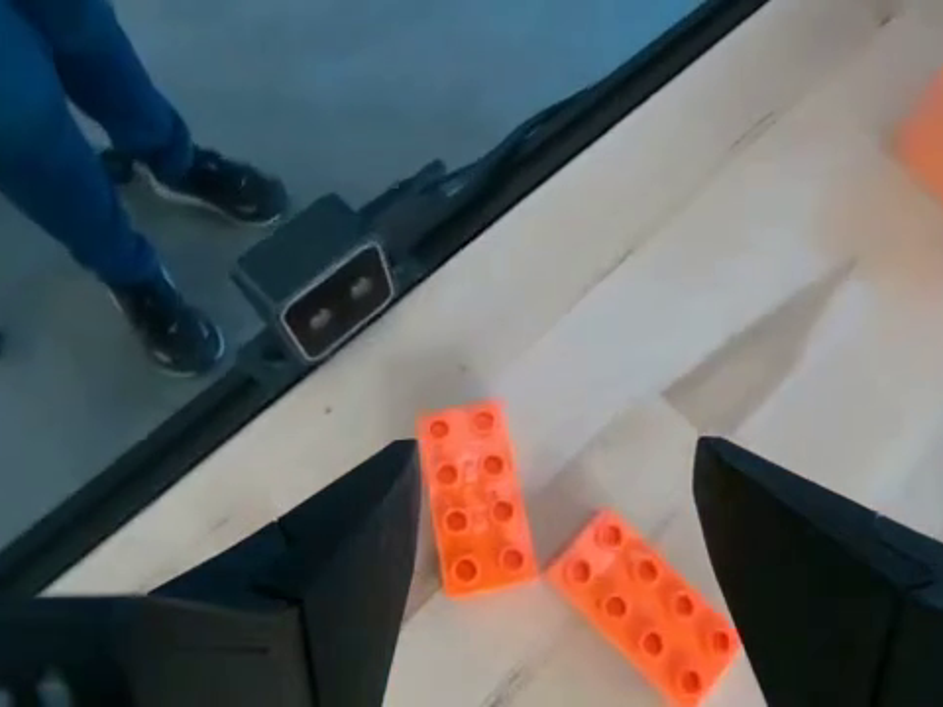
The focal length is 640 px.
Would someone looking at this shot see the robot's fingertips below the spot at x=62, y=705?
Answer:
no
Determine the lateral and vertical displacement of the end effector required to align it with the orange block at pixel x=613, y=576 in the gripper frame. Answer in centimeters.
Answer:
2.6 centimeters right; 8.9 centimeters down
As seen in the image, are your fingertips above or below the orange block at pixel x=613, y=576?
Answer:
above
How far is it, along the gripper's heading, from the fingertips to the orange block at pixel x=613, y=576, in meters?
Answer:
approx. 0.078 meters
